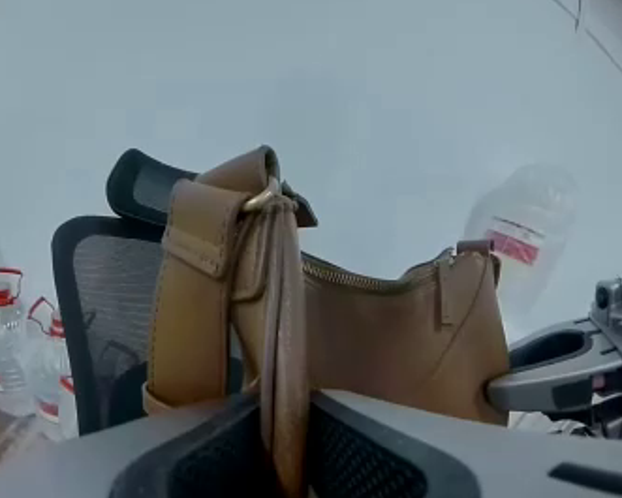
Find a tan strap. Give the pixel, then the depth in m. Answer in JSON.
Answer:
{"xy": [284, 342], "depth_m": 0.097}

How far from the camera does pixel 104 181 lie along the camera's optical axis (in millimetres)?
705

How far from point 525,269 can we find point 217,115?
98.7 cm

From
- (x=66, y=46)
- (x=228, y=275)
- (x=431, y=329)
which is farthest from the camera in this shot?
(x=66, y=46)

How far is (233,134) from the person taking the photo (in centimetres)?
74.0

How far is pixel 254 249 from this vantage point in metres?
0.103

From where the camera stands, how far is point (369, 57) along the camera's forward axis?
2.396 feet

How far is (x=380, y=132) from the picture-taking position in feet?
2.618

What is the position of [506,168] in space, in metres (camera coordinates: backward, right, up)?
(-0.879, 0.680, 0.279)

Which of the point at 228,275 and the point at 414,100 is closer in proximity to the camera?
the point at 228,275

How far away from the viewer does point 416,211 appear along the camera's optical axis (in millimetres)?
884

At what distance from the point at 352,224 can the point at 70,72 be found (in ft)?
3.270

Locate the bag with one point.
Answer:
[401,331]

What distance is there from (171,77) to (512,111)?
1.084 metres

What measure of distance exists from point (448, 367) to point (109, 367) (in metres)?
0.517

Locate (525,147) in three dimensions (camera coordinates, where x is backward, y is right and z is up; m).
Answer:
(-0.868, 0.765, 0.358)

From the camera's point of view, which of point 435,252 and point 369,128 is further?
point 435,252

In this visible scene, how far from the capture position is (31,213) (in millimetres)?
673

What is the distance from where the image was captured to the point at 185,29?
63.1 cm
